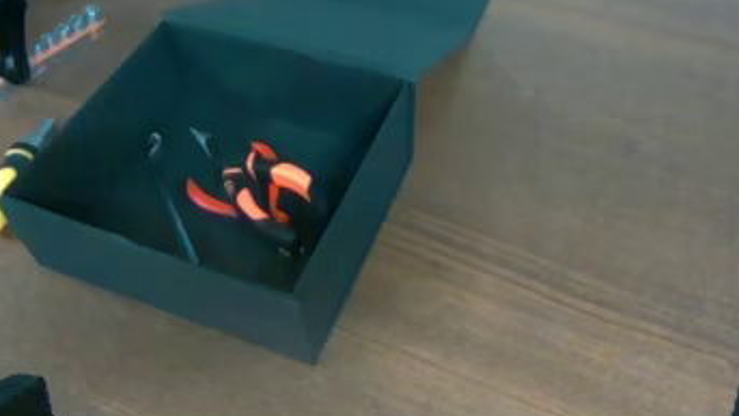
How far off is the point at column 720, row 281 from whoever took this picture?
46.1 centimeters

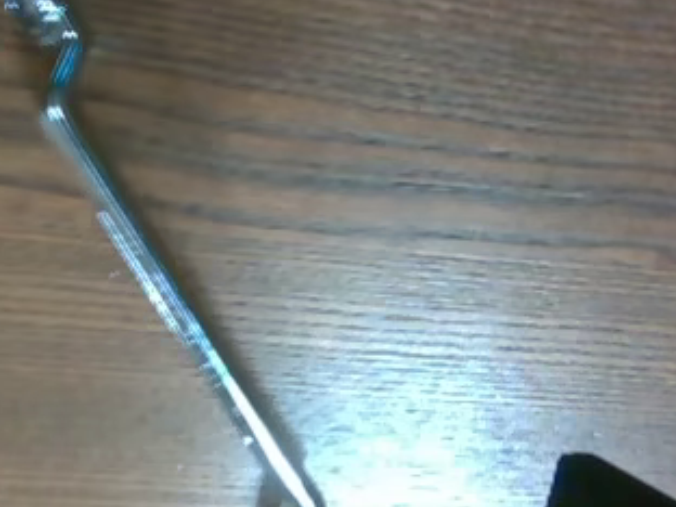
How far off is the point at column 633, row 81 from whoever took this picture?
16.7 centimeters

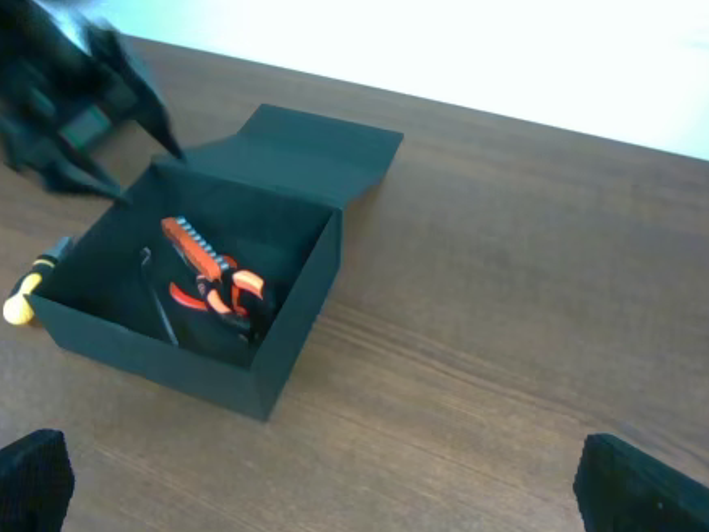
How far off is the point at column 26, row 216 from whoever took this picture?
56.3 centimeters

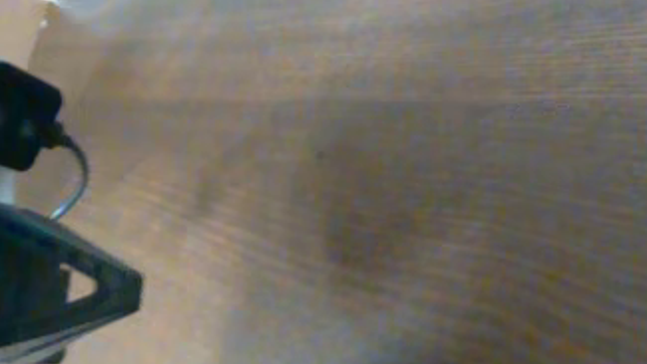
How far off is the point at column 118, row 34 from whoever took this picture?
62.2 centimeters

